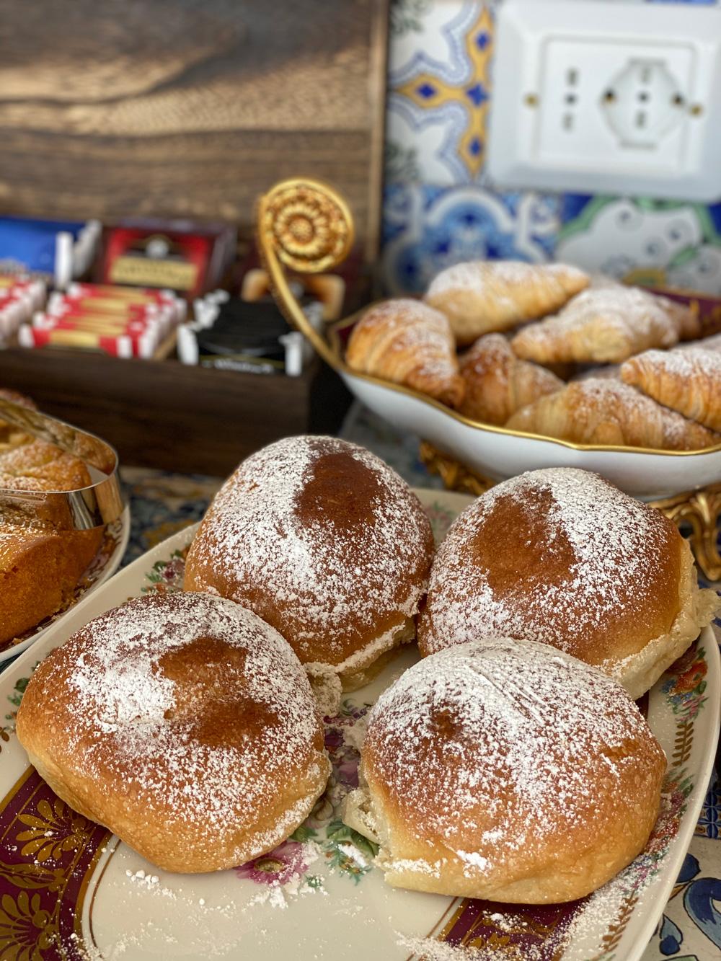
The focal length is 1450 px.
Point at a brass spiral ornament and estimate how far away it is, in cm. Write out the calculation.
Position in the image: (306, 225)
Edge pixels: (270, 190), (342, 260)
Apparent size = sqrt((342 - 270)^2 + (260 - 190)^2) = 100 px
Actual size: about 5.1 cm
Depth = focal length * actual size / apparent size = 1450 * 5.1 / 100 = 73.9 cm
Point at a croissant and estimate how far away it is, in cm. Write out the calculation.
Position in the image: (601, 329)
Edge pixels: (510, 344), (678, 315)
Apparent size = sqrt((678 - 510)^2 + (344 - 315)^2) = 170 px
Actual size: about 8.1 cm
Depth = focal length * actual size / apparent size = 1450 * 8.1 / 170 = 69.1 cm
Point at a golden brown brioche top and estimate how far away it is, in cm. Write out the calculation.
Position in the image: (176, 715)
Edge pixels: (29, 689), (320, 738)
Apparent size = sqrt((320 - 29)^2 + (738 - 689)^2) = 295 px
Actual size: about 10.6 cm
Depth = focal length * actual size / apparent size = 1450 * 10.6 / 295 = 52.1 cm
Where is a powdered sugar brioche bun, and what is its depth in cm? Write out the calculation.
Position in the image: (506, 776)
Edge pixels: (362, 773), (662, 776)
Apparent size = sqrt((662 - 362)^2 + (776 - 773)^2) = 300 px
Actual size: about 10.4 cm
Depth = focal length * actual size / apparent size = 1450 * 10.4 / 300 = 50.3 cm
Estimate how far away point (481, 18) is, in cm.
79.4
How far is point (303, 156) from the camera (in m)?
0.841
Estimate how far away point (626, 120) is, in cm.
79.7
